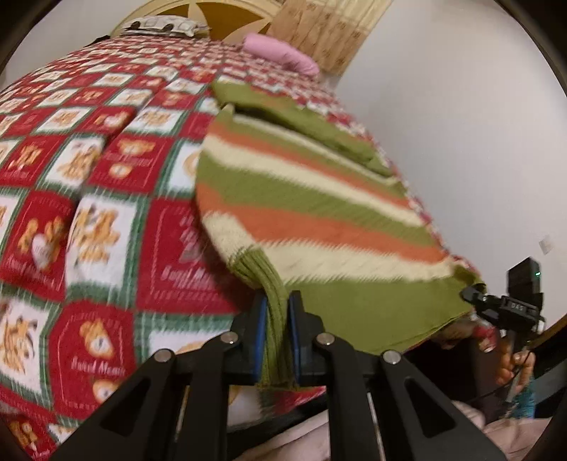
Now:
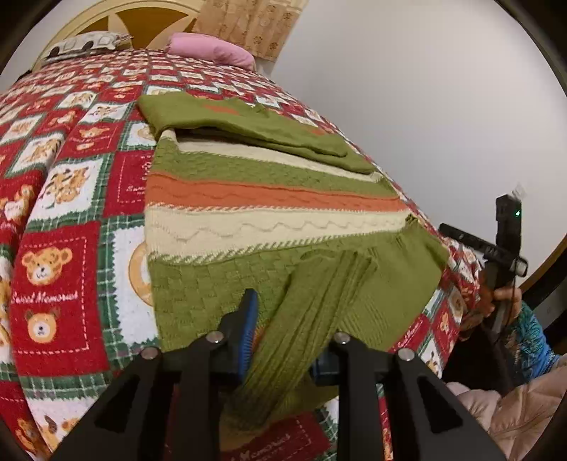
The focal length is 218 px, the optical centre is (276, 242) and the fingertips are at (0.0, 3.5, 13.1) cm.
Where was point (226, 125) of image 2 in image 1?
[271, 111]
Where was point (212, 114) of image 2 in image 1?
[264, 102]
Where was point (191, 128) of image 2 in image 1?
[246, 108]
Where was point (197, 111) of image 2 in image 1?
[253, 97]
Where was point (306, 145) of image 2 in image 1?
[331, 140]
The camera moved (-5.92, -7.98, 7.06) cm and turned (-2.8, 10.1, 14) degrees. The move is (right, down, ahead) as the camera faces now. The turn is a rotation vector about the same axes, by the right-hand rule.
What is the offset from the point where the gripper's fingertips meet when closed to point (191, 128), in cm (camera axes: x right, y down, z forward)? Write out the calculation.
Same point in image 1: (246, 108)
Lens distortion: too large to triangulate
Depth by eye ≈ 19.8 cm
Right of the camera ≈ -9.1 cm
Down from the camera ≈ -12.2 cm
From the fingertips = (right, down, depth) - fingertips = (-9.1, -12.2, 19.8) - (0.0, 3.5, 13.1) = (-9.1, -15.7, 6.7) cm
Between the fingers? no
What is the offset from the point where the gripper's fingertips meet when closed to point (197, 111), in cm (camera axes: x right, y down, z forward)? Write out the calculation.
Same point in image 1: (253, 97)
Lens distortion: noticeable, but triangulation still works here
With the camera's turn undone = (253, 97) rotated by (2.8, -10.1, -14) degrees = (172, 89)
Parallax in x = 172 - 197 = -25 px
Pixels from centre = 172 - 276 = -104 px
Depth = (focal length · move right - pixels from centre · move ahead) / parallax = (218 · (-5.92) - (-104) · 7.06) / (-25) = (-1290.56 - (-734.24)) / (-25) = -556.32 / (-25) = 22.3 cm
Right of the camera ≈ -9.9 cm
Down from the camera ≈ -16.4 cm
From the fingertips = (right, down, depth) - fingertips = (-9.9, -16.4, 22.3) - (0.0, 3.5, 13.1) = (-9.9, -19.9, 9.2) cm
Between the fingers? no
